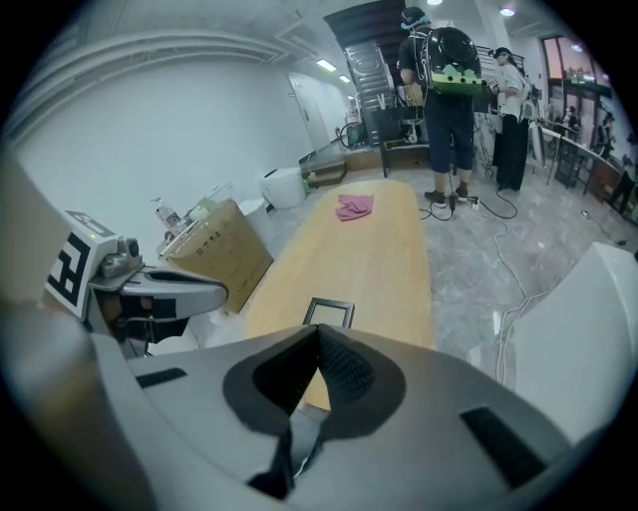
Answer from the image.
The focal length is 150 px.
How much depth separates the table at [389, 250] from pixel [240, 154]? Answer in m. ~1.236 m.
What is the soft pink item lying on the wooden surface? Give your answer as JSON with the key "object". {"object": "cloth"}
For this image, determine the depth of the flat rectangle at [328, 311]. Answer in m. ~0.351 m.
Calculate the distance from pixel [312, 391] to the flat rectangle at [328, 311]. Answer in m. ~0.179 m.
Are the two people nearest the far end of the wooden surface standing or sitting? They are both standing.
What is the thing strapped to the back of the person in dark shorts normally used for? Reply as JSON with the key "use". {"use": "carrying belongings on the back"}
